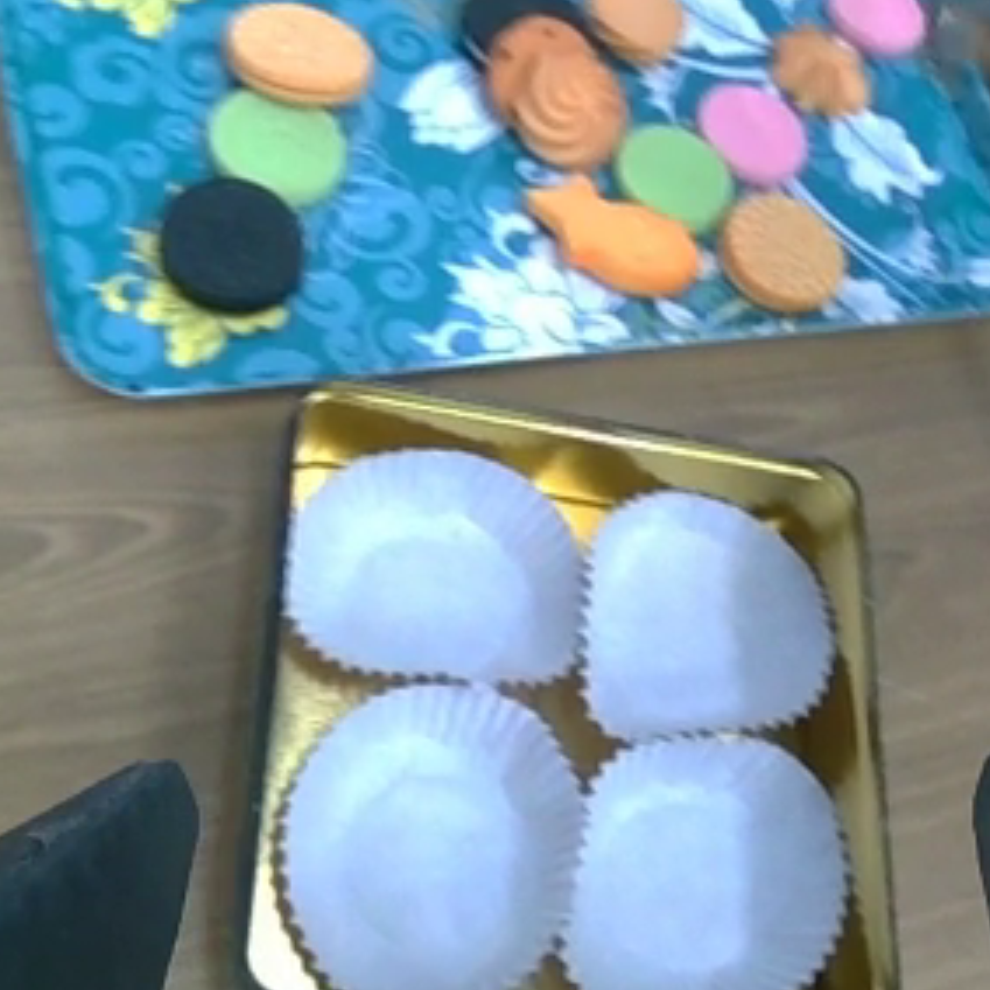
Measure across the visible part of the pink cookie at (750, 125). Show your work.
Actual size ≈ 4.5 cm
Edge pixels: (719, 87), (792, 177)
Size in pixels = √((792 - 719)² + (177 - 87)²) = 116 px
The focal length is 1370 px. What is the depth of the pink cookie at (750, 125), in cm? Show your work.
Depth = focal length × actual size / size in pixels = 1370 × 4.5 / 116 = 53.1 cm
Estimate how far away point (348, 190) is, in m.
0.456
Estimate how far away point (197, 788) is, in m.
0.372
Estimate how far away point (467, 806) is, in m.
0.386
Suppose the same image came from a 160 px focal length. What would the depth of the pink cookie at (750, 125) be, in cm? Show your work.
Depth = focal length × actual size / size in pixels = 160 × 4.5 / 116 = 6.2 cm
